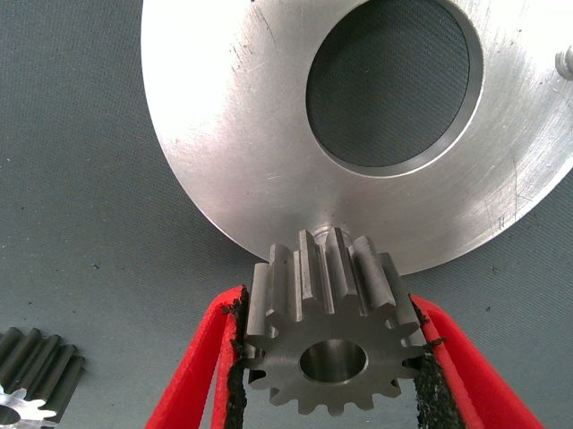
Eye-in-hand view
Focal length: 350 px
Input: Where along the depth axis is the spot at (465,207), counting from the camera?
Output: 12cm
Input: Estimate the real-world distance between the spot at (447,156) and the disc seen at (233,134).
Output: 6cm
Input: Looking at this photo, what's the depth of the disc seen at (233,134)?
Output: 10cm
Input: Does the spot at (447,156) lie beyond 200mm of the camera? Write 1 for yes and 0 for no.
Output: 0
